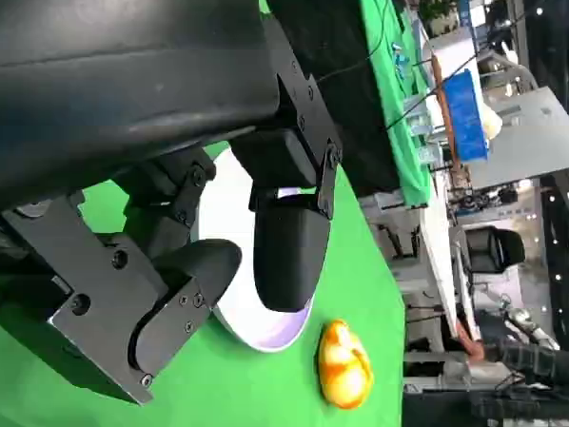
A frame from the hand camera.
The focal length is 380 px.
How far is the spot at (304, 52) from me, looking through this camera?
A) 52 cm
B) 87 cm
Answer: B
How far is the spot at (237, 208) from me, looking through this camera?
A) 59 cm
B) 23 cm
C) 94 cm
D) 37 cm
Answer: D
How far is the spot at (523, 277) from me, looking through this camera?
A) 1050 cm
B) 631 cm
C) 227 cm
D) 379 cm
Answer: D
How far is the spot at (316, 67) from me, looking through this camera?
A) 89 cm
B) 19 cm
C) 41 cm
Answer: A
How far is the spot at (28, 359) from me, looking through this camera?
A) 9 cm
B) 2 cm
C) 4 cm
D) 18 cm
Answer: D
How far is the spot at (309, 363) from me, looking through this camera?
A) 44 cm
B) 76 cm
Answer: A
